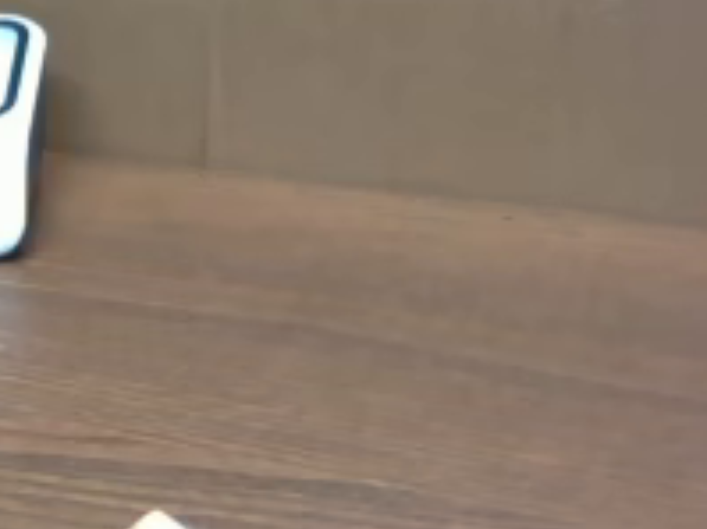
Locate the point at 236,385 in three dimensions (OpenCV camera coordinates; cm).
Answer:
(-4.8, 4.8, 46.2)

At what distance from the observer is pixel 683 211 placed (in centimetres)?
62.7

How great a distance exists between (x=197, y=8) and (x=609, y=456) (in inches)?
12.33

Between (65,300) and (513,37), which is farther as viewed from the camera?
(513,37)

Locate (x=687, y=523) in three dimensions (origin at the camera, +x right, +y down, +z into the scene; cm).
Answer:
(10.4, 8.4, 41.8)

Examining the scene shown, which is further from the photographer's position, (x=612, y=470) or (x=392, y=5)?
(x=392, y=5)

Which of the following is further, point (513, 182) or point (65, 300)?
point (513, 182)

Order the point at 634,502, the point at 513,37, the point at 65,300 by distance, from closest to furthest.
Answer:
the point at 634,502, the point at 65,300, the point at 513,37

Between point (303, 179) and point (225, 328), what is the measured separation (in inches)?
6.74

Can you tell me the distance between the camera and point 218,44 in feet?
2.04

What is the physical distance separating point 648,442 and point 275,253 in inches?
7.41

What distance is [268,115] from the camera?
0.64 m

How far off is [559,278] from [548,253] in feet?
0.08

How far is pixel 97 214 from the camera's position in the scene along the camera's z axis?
58.6 centimetres

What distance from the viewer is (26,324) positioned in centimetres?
48.3

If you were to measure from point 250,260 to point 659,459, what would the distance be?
0.20 meters

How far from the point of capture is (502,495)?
1.381ft

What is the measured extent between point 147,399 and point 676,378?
0.21 meters

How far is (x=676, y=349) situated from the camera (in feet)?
1.71

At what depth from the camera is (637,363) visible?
0.51 m

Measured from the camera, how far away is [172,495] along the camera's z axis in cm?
39.7

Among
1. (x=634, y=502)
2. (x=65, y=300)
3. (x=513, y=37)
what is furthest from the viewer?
(x=513, y=37)

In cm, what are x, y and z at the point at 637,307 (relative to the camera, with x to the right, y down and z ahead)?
(11.8, 1.7, 54.8)
